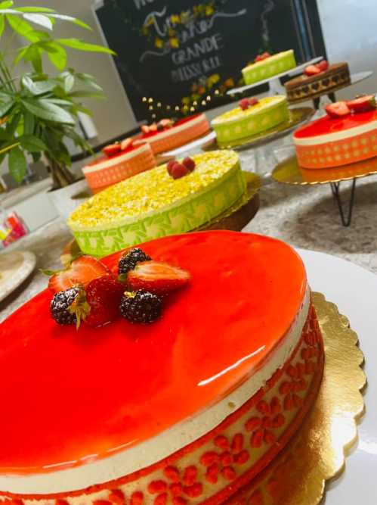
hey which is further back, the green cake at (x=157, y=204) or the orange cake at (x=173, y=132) The orange cake.
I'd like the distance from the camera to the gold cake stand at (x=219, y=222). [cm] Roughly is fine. About 94 cm.
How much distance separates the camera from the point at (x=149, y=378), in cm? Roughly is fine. About 65 cm.
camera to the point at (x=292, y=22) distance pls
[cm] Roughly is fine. About 193 cm.
